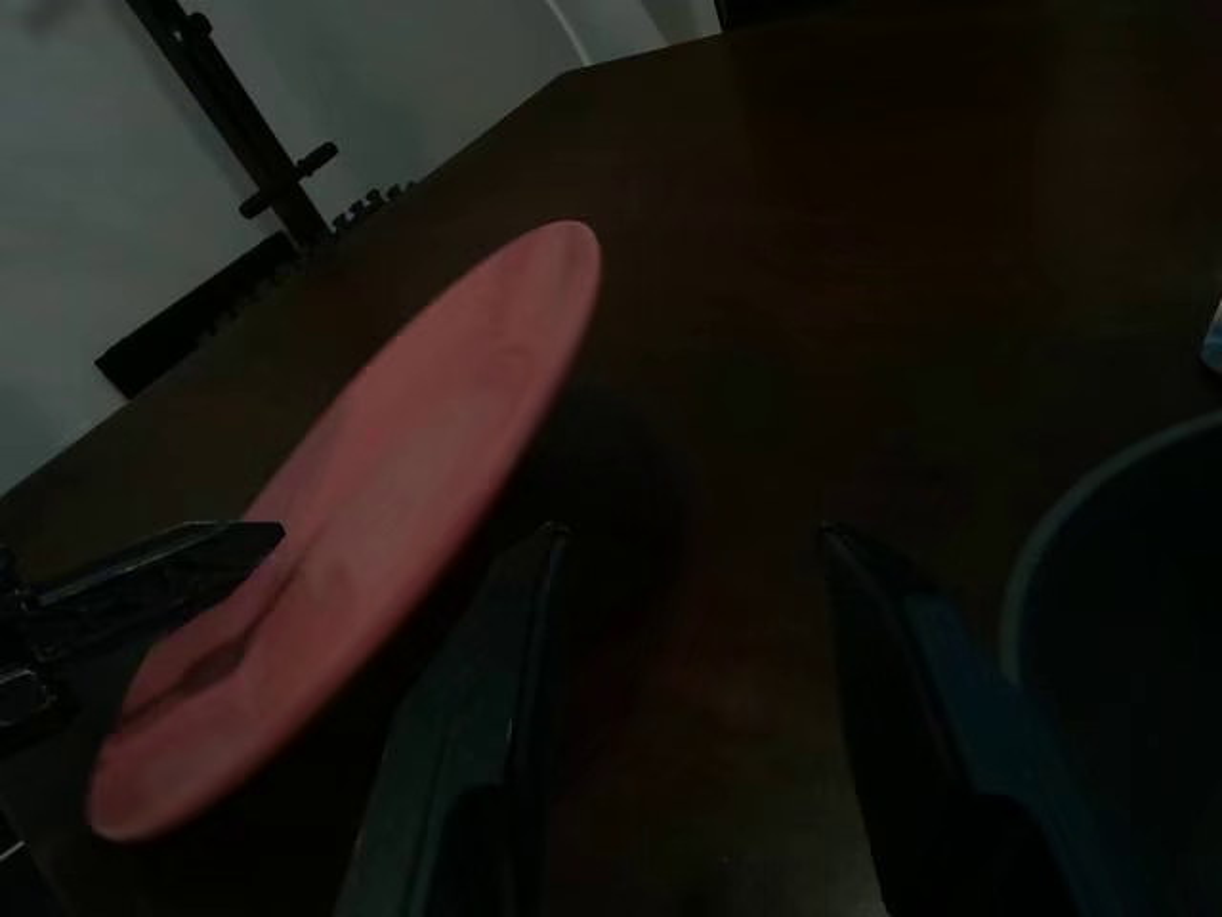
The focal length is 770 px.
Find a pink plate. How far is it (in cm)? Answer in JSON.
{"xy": [396, 472], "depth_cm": 26.4}
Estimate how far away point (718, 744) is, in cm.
17.3
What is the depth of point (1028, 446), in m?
0.198
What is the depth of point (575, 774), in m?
0.182
